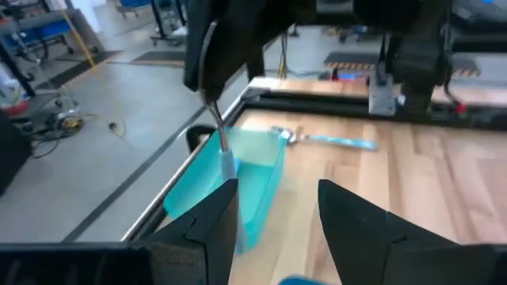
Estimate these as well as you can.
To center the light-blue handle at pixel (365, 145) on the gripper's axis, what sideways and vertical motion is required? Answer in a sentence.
The alignment correction needed for the light-blue handle at pixel (365, 145) in the tool frame is 19.0 centimeters right and 10.6 centimeters down.
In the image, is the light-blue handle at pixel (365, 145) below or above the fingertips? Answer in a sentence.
In the image, the light-blue handle at pixel (365, 145) is above the fingertips.
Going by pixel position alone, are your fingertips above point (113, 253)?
Yes.
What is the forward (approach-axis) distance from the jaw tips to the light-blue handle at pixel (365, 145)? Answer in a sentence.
In the pointing direction, the distance still to close between the jaws and the light-blue handle at pixel (365, 145) is 34.6 centimeters.
